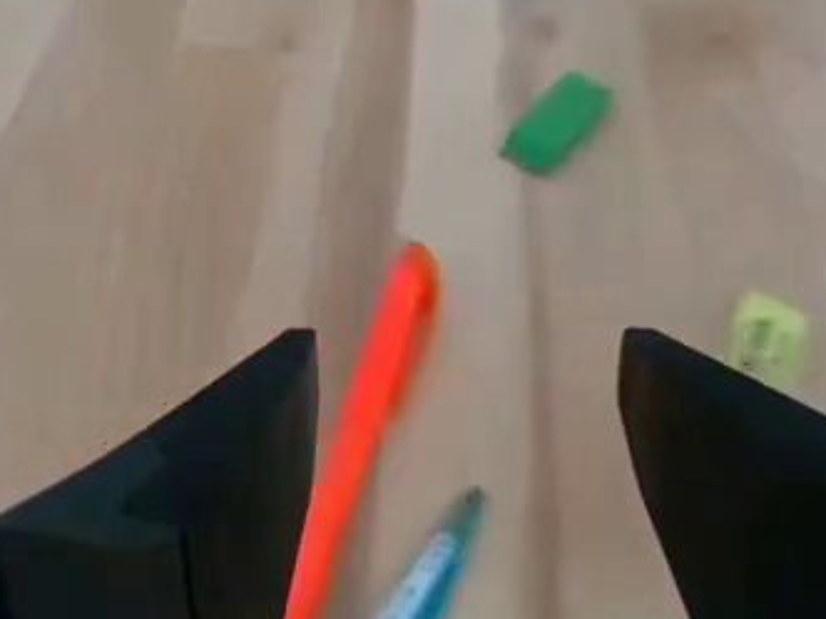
Tell me the width of the green eraser seen at (x=561, y=120) in the real world.
Approx. 2.3 cm.

Okay, the orange marker seen at (x=404, y=307) versus the green eraser seen at (x=561, y=120): which one's closer to the camera?
The orange marker.

Distance between the green eraser seen at (x=561, y=120) and the orange marker seen at (x=404, y=307) please
Approx. 10.2 cm.

